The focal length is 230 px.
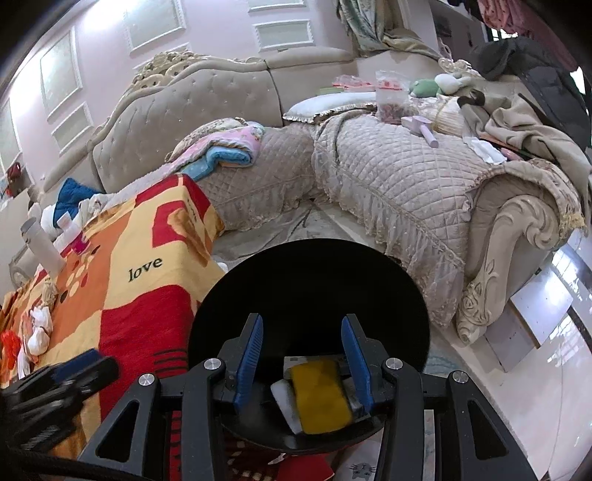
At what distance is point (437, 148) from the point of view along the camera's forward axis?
53.1 cm

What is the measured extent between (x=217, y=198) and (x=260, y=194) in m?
0.210

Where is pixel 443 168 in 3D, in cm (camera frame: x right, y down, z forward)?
(38.7, -25.0, 47.7)

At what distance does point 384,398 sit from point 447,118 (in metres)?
1.015

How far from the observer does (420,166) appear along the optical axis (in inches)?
20.62

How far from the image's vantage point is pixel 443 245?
1.578 ft

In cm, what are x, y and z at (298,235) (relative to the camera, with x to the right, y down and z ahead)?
(0.2, -12.8, 104.3)

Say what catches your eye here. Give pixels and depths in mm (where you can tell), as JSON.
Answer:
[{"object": "black bin", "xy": [311, 266], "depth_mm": 249}, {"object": "white bottle", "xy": [41, 244]}, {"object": "beige quilted sofa", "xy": [389, 178], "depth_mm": 628}]

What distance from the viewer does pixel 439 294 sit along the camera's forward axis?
52.6 centimetres

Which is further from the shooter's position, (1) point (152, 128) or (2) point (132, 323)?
(1) point (152, 128)

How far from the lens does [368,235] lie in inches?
36.68

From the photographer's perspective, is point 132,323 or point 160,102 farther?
point 160,102

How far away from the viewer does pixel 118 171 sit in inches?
46.72

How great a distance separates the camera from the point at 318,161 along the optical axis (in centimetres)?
103.3

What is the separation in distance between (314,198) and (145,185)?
3.126 feet

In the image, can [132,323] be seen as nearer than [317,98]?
Yes

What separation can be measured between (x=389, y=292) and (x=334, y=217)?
928mm

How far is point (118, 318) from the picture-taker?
0.595 ft
